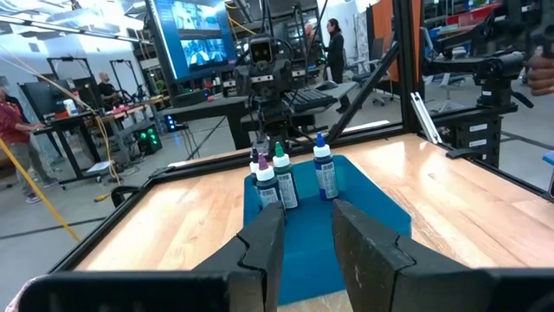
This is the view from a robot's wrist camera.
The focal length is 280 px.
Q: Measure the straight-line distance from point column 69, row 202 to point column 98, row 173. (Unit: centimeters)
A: ~48.3 centimetres.
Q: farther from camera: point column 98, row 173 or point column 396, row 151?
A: Point column 98, row 173.
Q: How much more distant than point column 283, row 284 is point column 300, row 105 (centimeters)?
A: ~72.6 centimetres.
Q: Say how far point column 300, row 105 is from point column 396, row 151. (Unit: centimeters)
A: ~46.6 centimetres.
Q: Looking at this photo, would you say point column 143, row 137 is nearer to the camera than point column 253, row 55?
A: No.
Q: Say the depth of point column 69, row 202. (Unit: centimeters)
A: ~303.9 centimetres.
